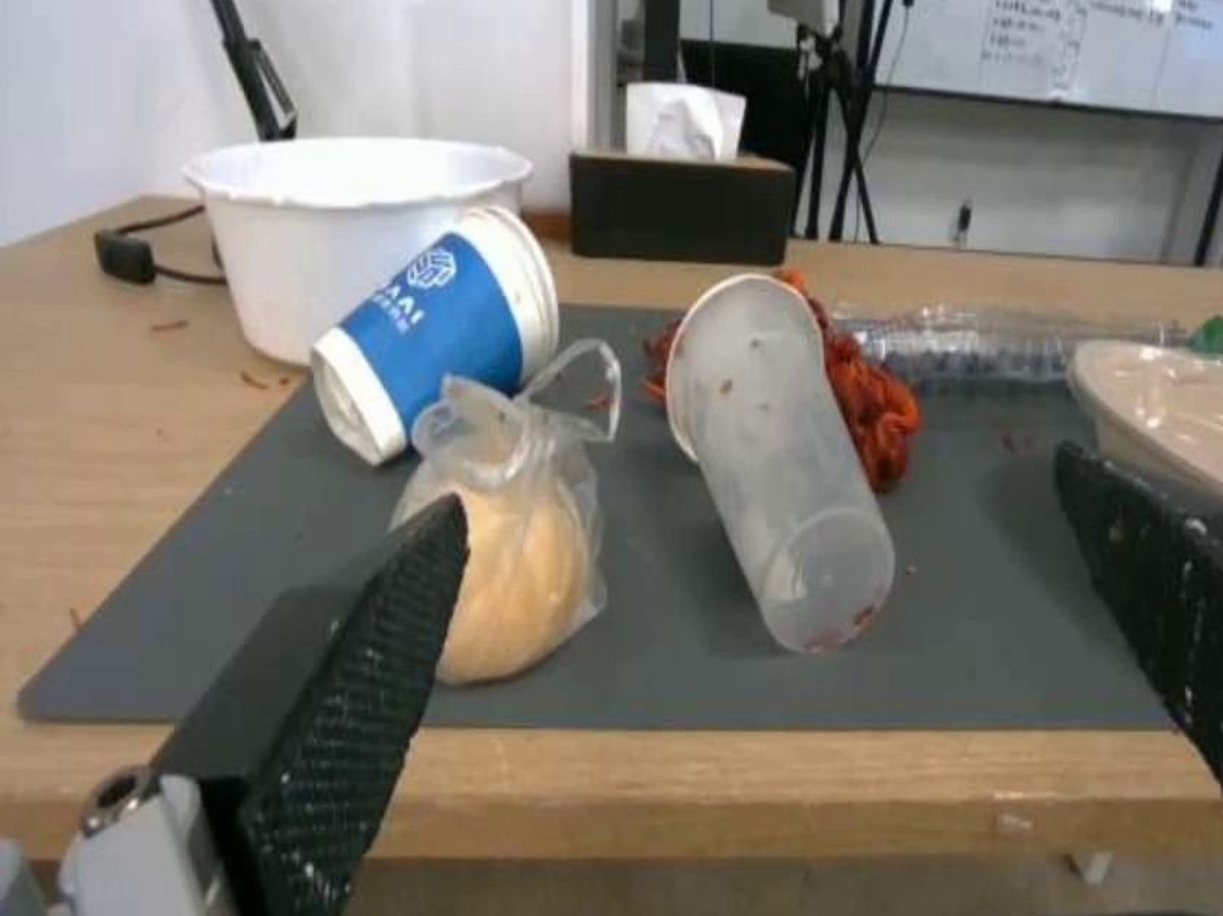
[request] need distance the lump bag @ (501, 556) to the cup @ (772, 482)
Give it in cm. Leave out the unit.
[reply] 10.7
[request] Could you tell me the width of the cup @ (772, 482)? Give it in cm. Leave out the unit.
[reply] 6.6
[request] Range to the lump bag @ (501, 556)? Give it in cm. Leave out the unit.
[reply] 25.8
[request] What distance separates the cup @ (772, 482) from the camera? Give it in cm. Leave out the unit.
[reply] 28.6
